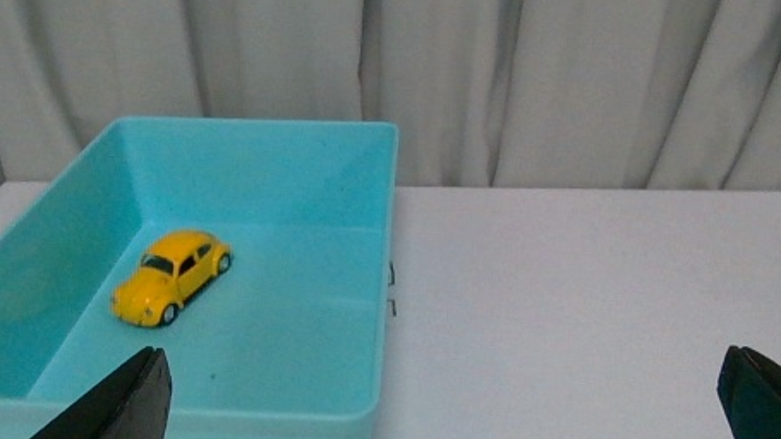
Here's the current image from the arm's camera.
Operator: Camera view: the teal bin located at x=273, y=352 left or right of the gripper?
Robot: Left, that's it.
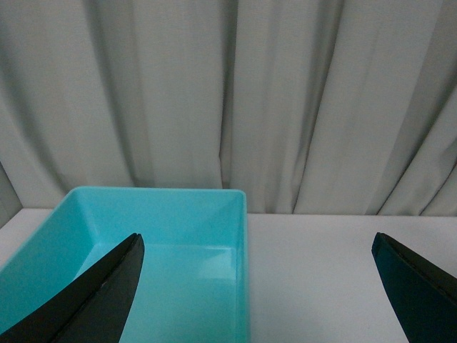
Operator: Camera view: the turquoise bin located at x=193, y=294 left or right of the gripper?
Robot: Left, that's it.
